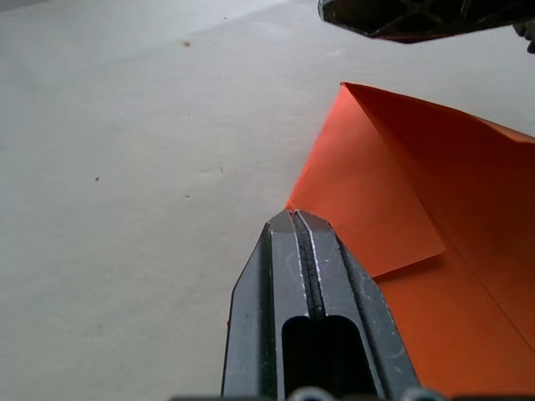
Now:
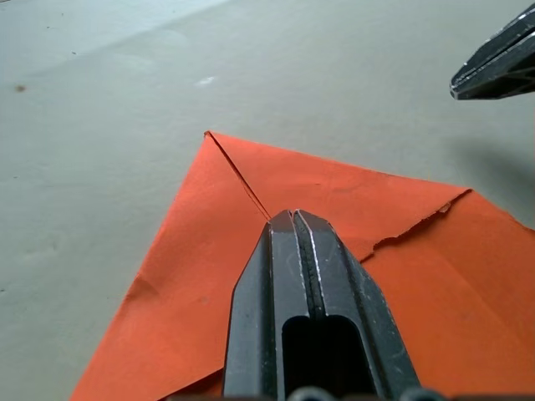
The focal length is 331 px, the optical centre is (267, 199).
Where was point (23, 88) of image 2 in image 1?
[188, 44]
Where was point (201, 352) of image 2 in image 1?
hidden
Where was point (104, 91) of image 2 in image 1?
[251, 52]
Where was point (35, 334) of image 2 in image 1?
[213, 231]
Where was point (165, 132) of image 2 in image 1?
[303, 92]
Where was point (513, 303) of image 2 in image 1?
out of view
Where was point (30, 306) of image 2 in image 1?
[208, 210]
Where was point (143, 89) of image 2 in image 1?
[283, 54]
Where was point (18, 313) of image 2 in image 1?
[200, 214]
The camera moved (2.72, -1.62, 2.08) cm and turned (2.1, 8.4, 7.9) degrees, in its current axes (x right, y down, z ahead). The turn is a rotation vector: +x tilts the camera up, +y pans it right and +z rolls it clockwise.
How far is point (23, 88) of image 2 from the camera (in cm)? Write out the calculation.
Match in image 1: (188, 44)
Lens distortion: small
Without the rotation = (188, 44) rotated by (-2.1, -8.4, -7.9) degrees = (115, 67)
Disparity in x = 115 - 23 = 92 px
Pixels from centre = 115 - 267 = -152 px
Depth = (focal length · move right - pixels from centre · move ahead) / disparity = (331 · 2.72 - (-152) · 2.08) / 92 = (900.32 - (-316.16)) / 92 = 1216.48 / 92 = 13.2 cm
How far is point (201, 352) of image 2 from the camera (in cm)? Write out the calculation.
Match in image 1: hidden, so can't triangulate
Depth ≈ 7.9 cm
